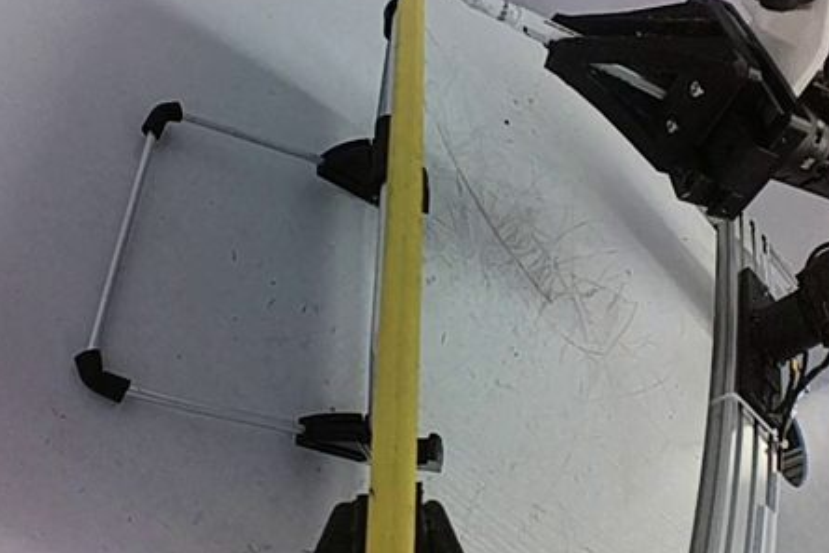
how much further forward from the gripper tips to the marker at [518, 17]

Roughly 19.6 cm.

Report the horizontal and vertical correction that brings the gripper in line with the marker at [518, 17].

5.0 cm to the right, then 4.7 cm up.

